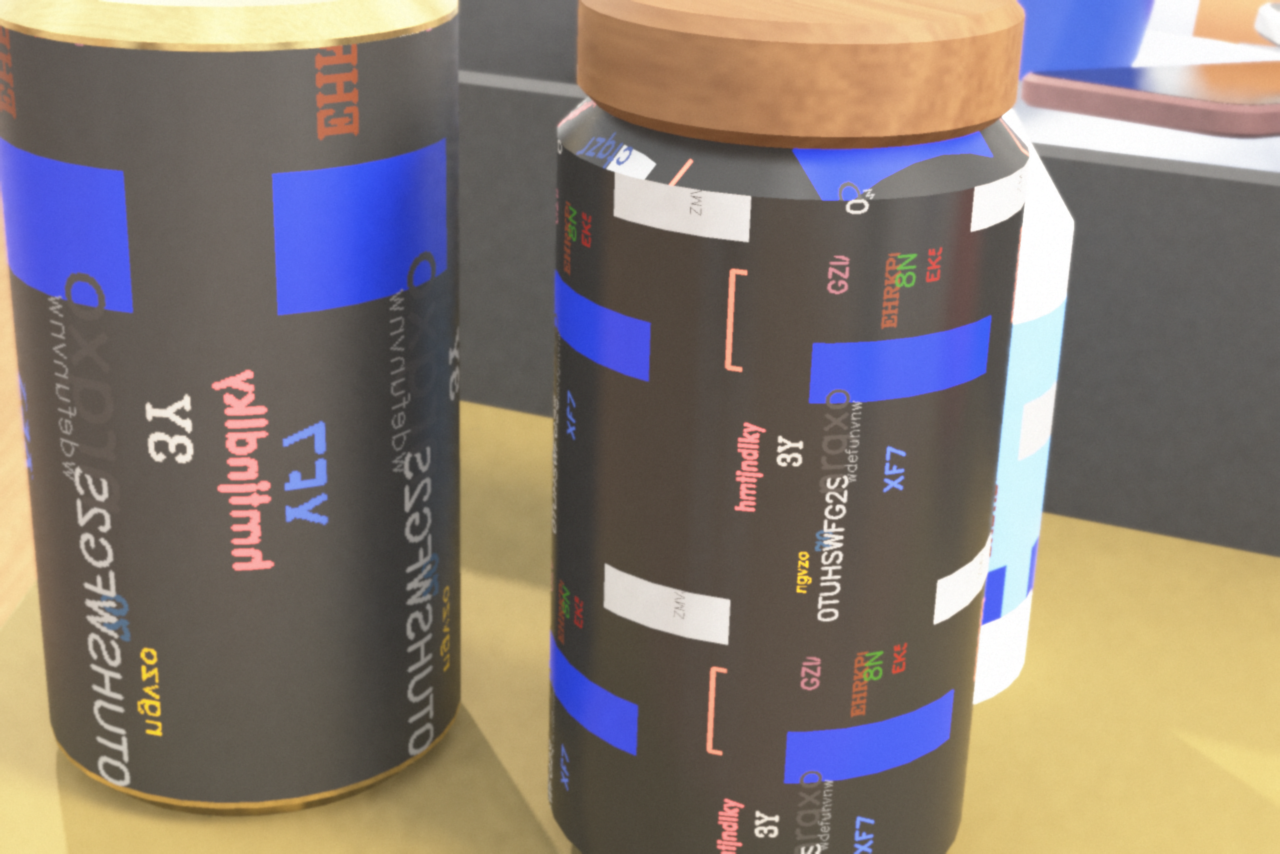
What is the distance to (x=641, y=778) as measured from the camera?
10.72 inches

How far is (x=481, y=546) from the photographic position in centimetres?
39.4

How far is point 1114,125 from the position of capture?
665 millimetres

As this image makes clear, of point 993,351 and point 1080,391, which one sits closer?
point 993,351

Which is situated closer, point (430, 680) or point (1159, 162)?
point (430, 680)

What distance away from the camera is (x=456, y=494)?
0.311 meters

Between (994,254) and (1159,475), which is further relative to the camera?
(1159,475)

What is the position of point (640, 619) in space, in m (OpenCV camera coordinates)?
(0.000, 0.025, 0.264)

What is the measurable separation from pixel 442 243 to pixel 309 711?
7.2 cm

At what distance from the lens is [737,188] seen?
0.780 ft

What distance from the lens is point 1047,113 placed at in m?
0.675

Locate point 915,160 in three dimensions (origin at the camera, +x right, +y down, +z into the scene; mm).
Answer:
(33, -32, 241)

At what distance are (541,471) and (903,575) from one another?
7.05 inches

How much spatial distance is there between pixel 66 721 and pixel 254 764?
0.033 m

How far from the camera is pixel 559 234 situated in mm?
264

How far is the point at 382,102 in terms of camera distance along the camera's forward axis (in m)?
0.269

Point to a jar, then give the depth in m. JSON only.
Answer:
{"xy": [778, 418], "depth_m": 0.247}

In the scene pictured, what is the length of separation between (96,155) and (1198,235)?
0.217m
